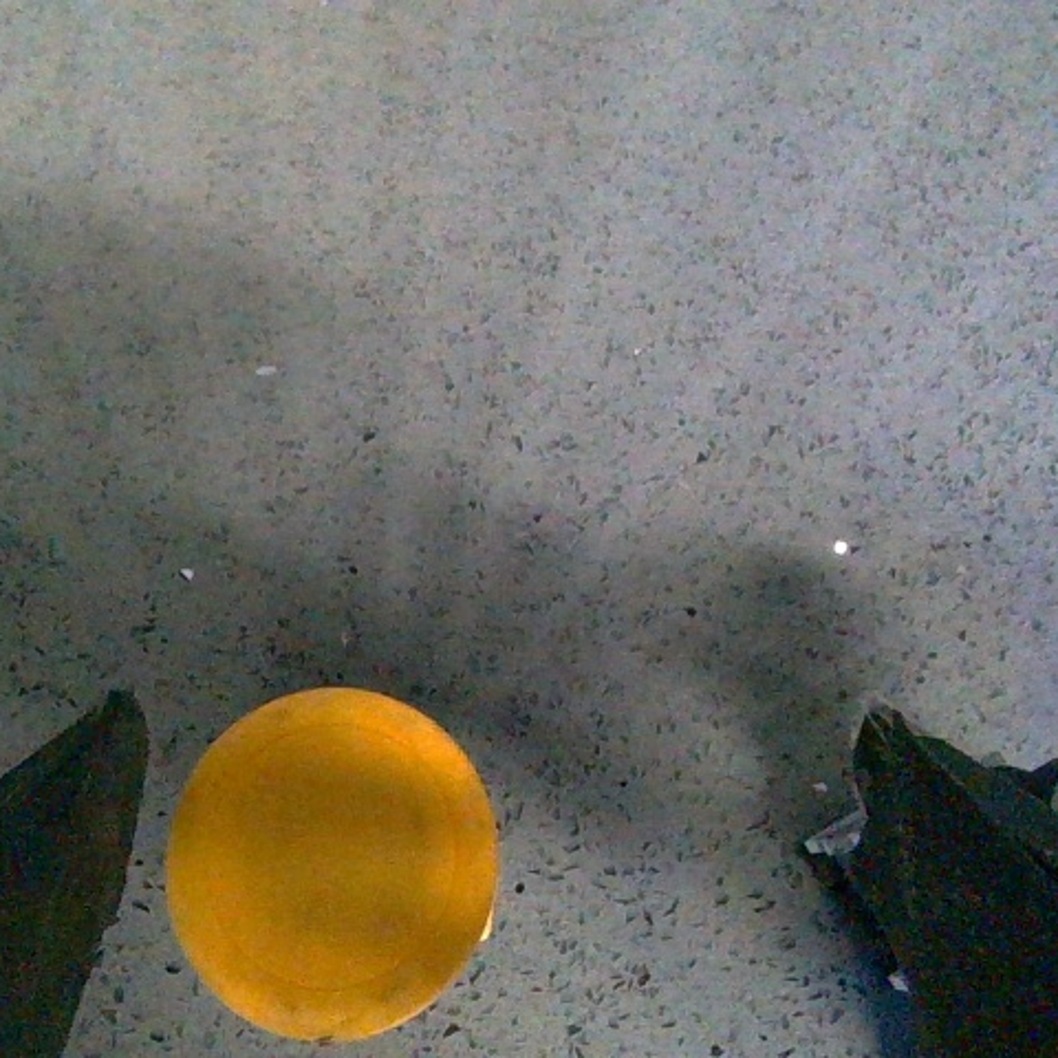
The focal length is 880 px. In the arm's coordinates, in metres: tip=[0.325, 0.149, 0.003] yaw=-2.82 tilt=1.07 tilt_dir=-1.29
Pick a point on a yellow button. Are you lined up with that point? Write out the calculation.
Yellow button: pixel (333, 867)
Where the gripper would land if lowered vertically: (488, 735)
Offset right in the picture ≈ -0.018 m
Offset up in the picture ≈ -0.016 m
Picture right, in the arm's axes = (cos(yaw), sin(yaw)) = (cos(-2.82), sin(-2.82)) = (-0.949, -0.316)
Picture up, in the arm's axes = (-sin(yaw), cos(yaw)) = (0.316, -0.949)
Move = offset right * picture right + offset up * picture up = -0.018 * (-0.949, -0.316) + (-0.016) * (0.316, -0.949) = (0.012, 0.021) m
Target = tip + move = (0.325, 0.149) + (0.012, 0.021) = (0.337, 0.170) m
Length of the move = sqrt(0.012^2 + 0.021^2) = 0.024 m
Lined up (within 0.02 m)? 0.024 >= 0.02, so no
